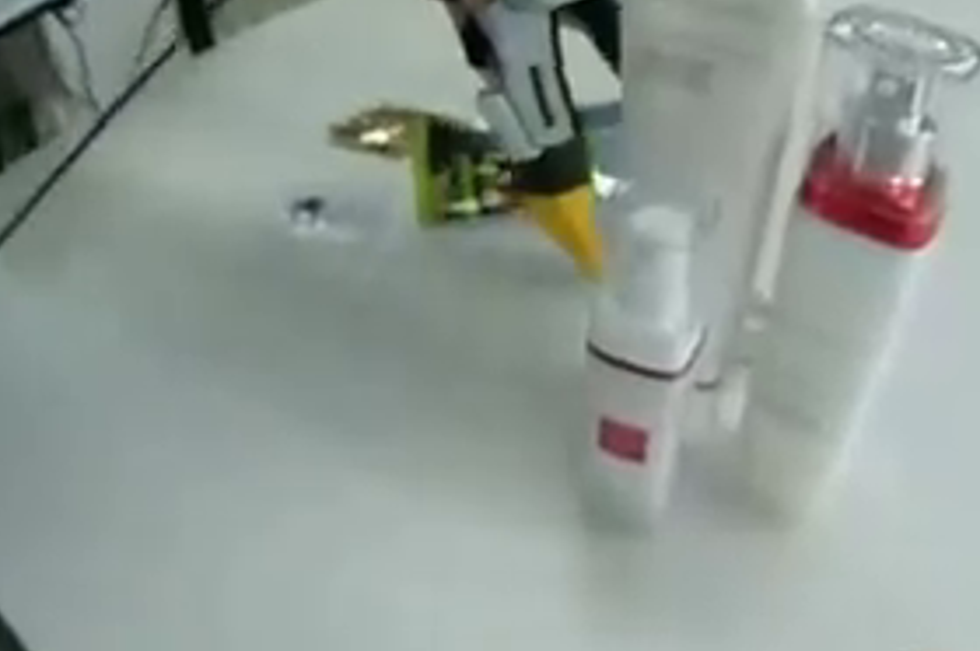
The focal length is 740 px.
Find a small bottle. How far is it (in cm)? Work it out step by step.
Position in the image: (645, 337)
Edge pixels: (590, 362), (694, 370)
Size in pixels = sqrt((694 - 590)^2 + (370 - 362)^2) = 104 px
Real size: about 2.8 cm
Distance from the camera = focal length * real size / size in pixels = 740 * 2.8 / 104 = 19.9 cm
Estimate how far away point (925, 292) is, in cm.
32.7
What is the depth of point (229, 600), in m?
0.235
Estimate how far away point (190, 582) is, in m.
0.240
